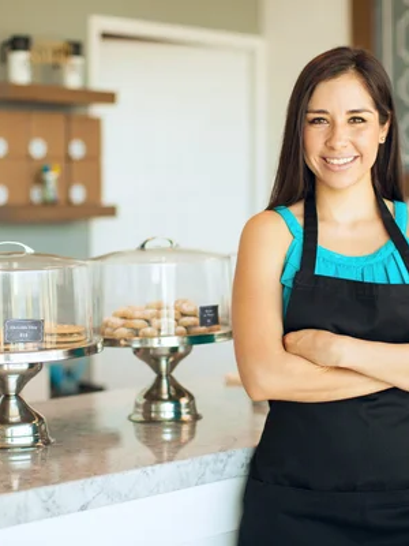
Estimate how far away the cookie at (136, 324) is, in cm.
236.7
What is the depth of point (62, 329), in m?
2.141
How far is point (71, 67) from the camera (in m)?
4.719
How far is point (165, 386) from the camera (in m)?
2.383
